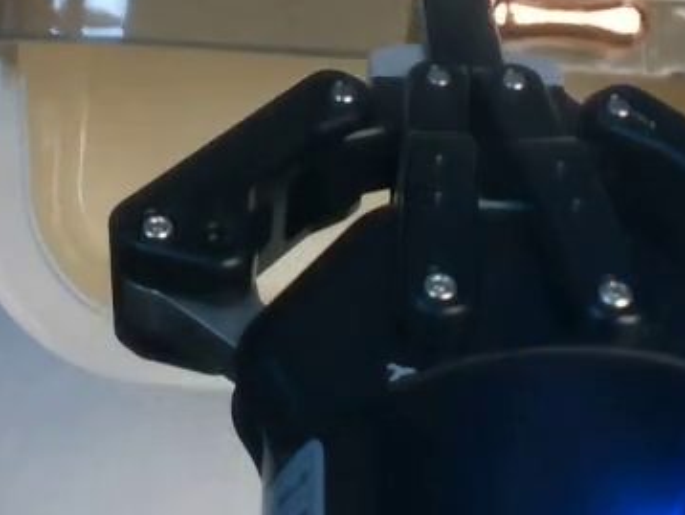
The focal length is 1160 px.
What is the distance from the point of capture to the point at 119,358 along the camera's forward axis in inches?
16.32

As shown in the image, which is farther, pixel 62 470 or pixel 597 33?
pixel 62 470

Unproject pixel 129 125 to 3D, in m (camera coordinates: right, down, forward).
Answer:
(-0.102, -0.063, 0.549)

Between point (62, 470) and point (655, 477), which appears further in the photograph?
point (62, 470)

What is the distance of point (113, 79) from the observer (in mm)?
547

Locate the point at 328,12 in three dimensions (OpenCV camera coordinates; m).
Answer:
(-0.004, -0.067, 0.317)

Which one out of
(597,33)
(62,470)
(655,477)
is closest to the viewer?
(655,477)

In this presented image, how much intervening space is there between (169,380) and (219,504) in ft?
0.536

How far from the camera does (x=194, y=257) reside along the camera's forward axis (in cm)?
15.7

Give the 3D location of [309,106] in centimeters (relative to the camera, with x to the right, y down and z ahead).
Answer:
(-0.5, -2.4, 18.2)

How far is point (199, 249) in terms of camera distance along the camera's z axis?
0.517 feet

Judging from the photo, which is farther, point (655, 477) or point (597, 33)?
point (597, 33)

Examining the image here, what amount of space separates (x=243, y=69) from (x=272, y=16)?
23.9 cm

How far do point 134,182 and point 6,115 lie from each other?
0.142 m

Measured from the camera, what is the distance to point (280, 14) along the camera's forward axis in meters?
0.316

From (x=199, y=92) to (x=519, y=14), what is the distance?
0.257m

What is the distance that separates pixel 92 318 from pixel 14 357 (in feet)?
0.509

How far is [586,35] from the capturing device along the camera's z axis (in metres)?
0.325

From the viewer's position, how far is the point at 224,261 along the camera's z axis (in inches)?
6.21

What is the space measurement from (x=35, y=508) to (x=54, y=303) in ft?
0.593

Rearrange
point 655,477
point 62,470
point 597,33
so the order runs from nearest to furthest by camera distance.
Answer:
point 655,477 → point 597,33 → point 62,470

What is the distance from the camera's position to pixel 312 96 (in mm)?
184

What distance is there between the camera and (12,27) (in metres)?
0.309
